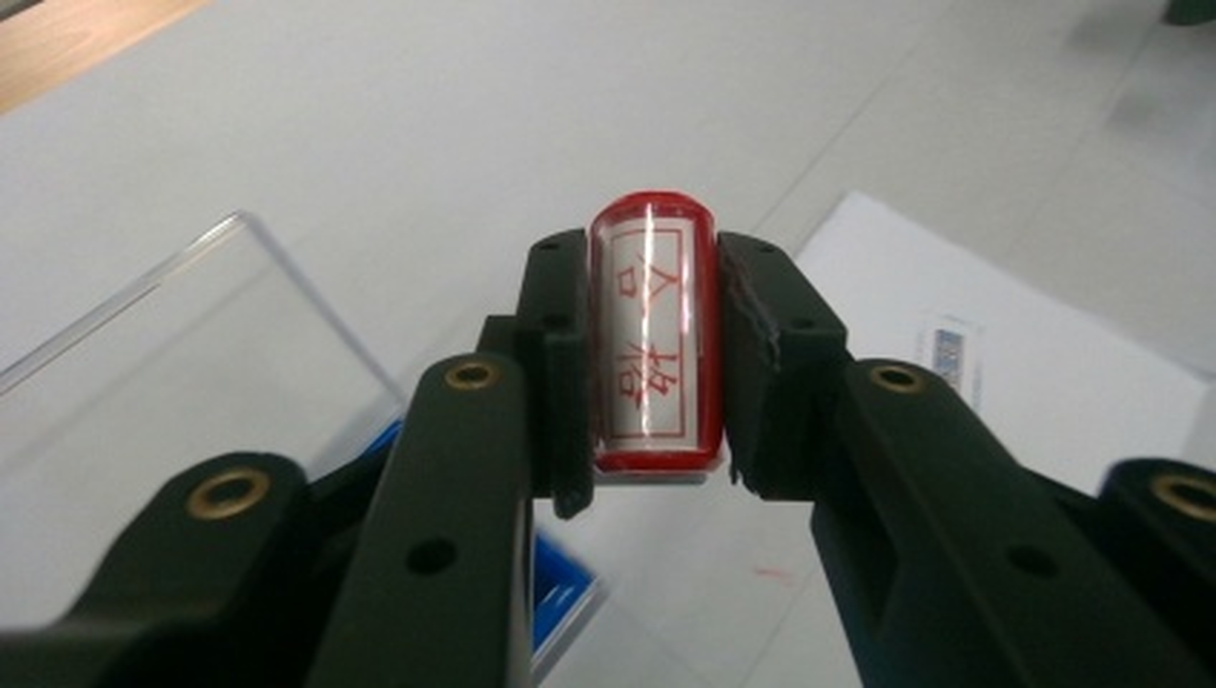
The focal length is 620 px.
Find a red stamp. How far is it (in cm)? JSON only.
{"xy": [652, 345], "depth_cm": 10.1}
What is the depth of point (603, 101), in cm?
29.8
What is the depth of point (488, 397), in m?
0.075
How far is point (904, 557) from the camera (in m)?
0.061
